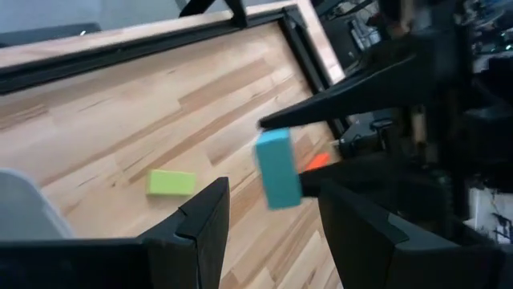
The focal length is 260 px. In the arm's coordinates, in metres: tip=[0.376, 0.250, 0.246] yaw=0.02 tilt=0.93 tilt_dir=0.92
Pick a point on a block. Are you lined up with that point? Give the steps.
Block: pixel (279, 168)
Spot straight below the gripper: (282, 192)
Error right in the image ≈ -0.005 m
Error up in the image ≈ 0.009 m
Image right, in the arm's axes = (cos(yaw), sin(yaw)) = (cos(0.02), sin(0.02)) = (1.000, 0.020)
Image up, in the arm's axes = (-sin(yaw), cos(yaw)) = (-0.020, 1.000)
Move = error right × image right + error up × image up = -0.005 × (1.000, 0.020) + 0.009 × (-0.020, 1.000) = (-0.005, 0.009) m
New position = tip + move = (0.376, 0.250) + (-0.005, 0.009) = (0.371, 0.259) m
Length of the move = √((-0.005)² + 0.009²) = 0.010 m
Lined up (within 0.02 m)? 0.010 < 0.02, so yes
